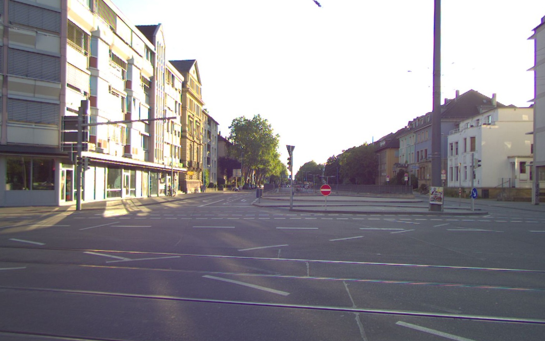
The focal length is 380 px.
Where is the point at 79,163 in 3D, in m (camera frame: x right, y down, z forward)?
(-11.83, -0.44, 22.82)

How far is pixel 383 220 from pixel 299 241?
7.05 metres

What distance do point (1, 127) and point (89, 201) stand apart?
332 inches

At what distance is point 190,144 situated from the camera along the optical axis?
2460 inches

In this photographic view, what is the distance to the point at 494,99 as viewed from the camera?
71016mm

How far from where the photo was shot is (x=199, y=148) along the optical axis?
6850cm

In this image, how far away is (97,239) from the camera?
9602 mm

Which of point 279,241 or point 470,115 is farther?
point 470,115

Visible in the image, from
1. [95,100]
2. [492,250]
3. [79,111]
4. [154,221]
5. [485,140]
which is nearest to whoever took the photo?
[492,250]

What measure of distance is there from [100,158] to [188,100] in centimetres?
3295

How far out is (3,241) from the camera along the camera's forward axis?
8.97 m

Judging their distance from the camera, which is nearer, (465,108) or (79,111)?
(79,111)

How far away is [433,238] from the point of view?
1104 cm

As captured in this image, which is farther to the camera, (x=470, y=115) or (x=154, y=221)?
(x=470, y=115)

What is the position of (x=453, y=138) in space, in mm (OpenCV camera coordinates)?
(27436, -4682, 60606)

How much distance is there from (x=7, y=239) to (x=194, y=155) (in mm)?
55556

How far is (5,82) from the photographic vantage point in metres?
23.0

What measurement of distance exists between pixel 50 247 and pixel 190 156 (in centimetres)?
5526

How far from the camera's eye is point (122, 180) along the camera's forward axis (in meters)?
35.4

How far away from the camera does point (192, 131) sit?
63.7 m

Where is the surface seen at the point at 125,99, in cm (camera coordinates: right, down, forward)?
(-1399, -647, 3580)

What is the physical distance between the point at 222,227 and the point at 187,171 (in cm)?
4736

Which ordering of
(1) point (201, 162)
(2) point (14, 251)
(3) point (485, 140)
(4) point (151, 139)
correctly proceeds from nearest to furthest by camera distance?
(2) point (14, 251) → (4) point (151, 139) → (3) point (485, 140) → (1) point (201, 162)
